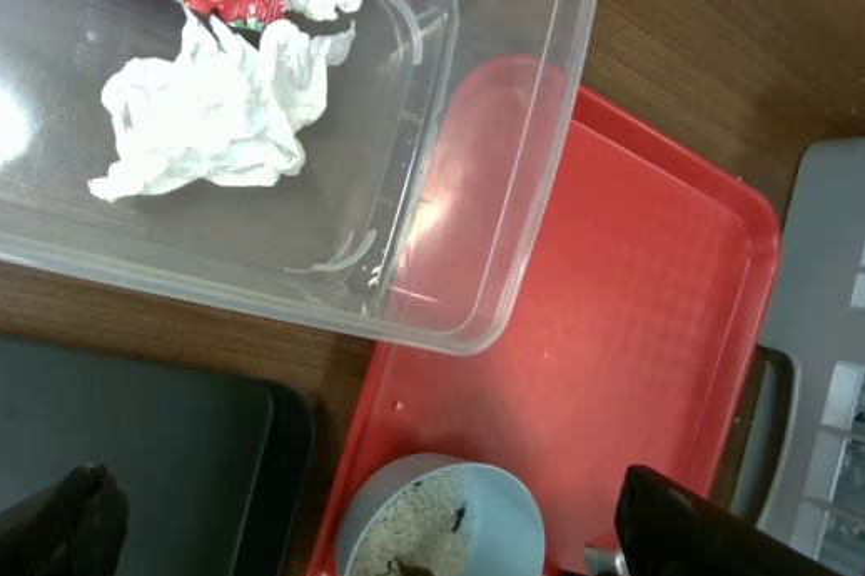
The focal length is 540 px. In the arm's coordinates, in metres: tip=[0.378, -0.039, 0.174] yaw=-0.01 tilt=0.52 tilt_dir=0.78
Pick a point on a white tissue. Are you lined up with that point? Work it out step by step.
White tissue: pixel (212, 109)
Going straight down, the gripper lands at: (229, 337)
Gap right in the image ≈ -0.010 m
Gap up in the image ≈ 0.098 m
Image right, in the arm's axes = (cos(yaw), sin(yaw)) = (cos(-0.01), sin(-0.01)) = (1.000, -0.010)
Image up, in the arm's axes = (-sin(yaw), cos(yaw)) = (0.010, 1.000)
Move = gap right * image right + gap up * image up = -0.010 * (1.000, -0.010) + 0.098 * (0.010, 1.000) = (-0.009, 0.098) m
New position = tip + move = (0.378, -0.039) + (-0.009, 0.098) = (0.369, 0.059) m
Length of the move = sqrt((-0.009)^2 + 0.098^2) = 0.098 m
Lined up (within 0.02 m)? 0.098 >= 0.02, so no
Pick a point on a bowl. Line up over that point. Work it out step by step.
Bowl: pixel (506, 548)
Going straight down, the gripper lands at: (229, 337)
Gap right in the image ≈ 0.154 m
Gap up in the image ≈ -0.129 m
Image right, in the arm's axes = (cos(yaw), sin(yaw)) = (cos(-0.01), sin(-0.01)) = (1.000, -0.010)
Image up, in the arm's axes = (-sin(yaw), cos(yaw)) = (0.010, 1.000)
Move = gap right * image right + gap up * image up = 0.154 * (1.000, -0.010) + (-0.129) * (0.010, 1.000) = (0.153, -0.131) m
New position = tip + move = (0.378, -0.039) + (0.153, -0.131) = (0.531, -0.170) m
Length of the move = sqrt(0.153^2 + (-0.131)^2) = 0.201 m
Lined up before the move (within 0.02 m)? 0.201 >= 0.02, so no
